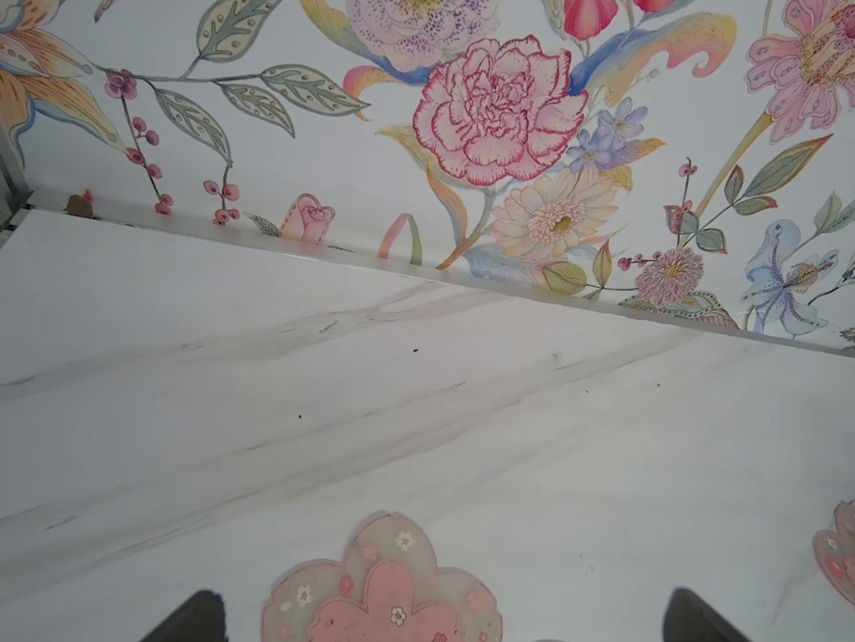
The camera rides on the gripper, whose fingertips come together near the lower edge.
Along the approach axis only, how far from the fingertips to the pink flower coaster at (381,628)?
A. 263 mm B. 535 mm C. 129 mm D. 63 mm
C. 129 mm

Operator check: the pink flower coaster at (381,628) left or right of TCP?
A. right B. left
B. left

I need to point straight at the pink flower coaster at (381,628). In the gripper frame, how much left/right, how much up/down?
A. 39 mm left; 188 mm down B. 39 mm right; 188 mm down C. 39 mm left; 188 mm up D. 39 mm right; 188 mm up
A. 39 mm left; 188 mm down

